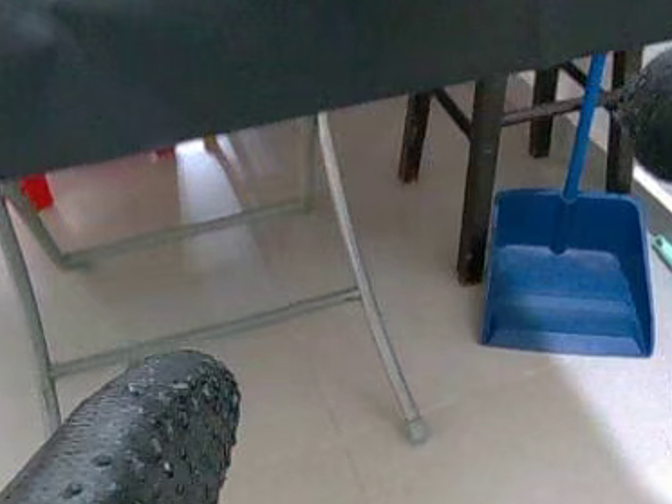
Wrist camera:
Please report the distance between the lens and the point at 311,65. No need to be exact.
I'd estimate 16 in.

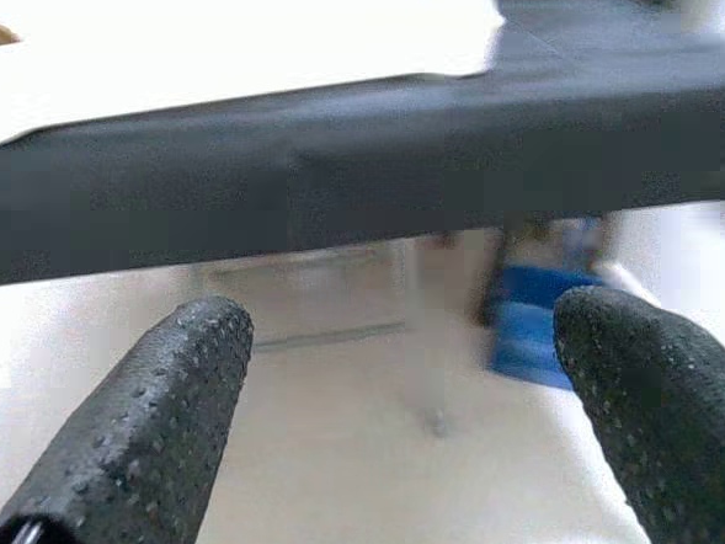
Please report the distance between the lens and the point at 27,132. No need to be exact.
I'd estimate 13 in.

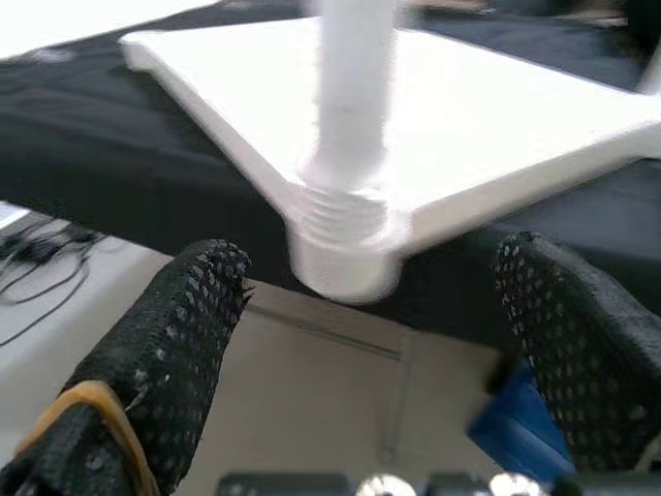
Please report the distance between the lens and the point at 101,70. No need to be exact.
I'd estimate 21 in.

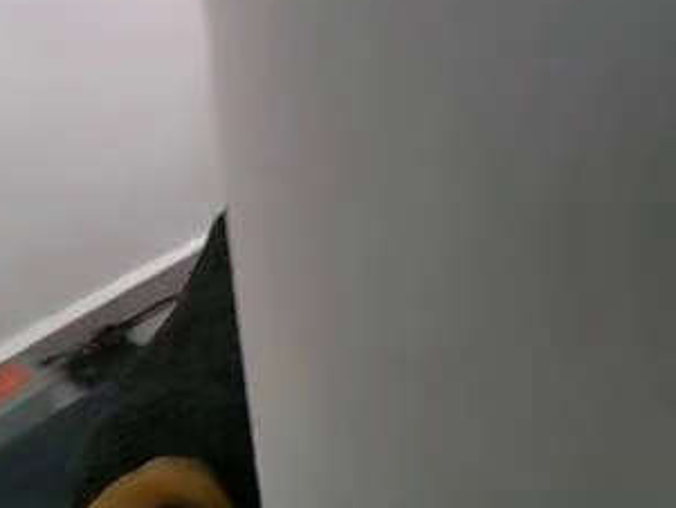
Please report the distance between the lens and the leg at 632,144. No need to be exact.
I'd estimate 2 in.

